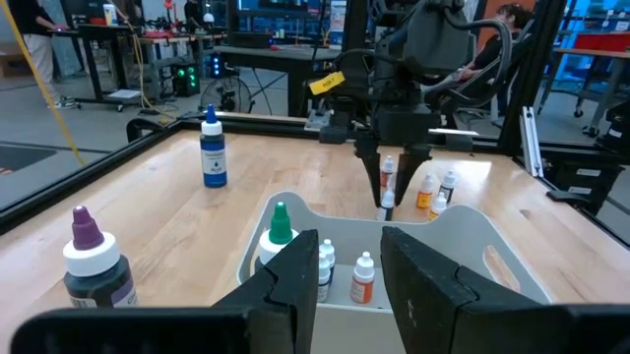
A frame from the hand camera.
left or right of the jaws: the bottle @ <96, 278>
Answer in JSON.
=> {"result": "left"}
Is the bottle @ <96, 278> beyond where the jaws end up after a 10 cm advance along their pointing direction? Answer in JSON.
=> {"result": false}
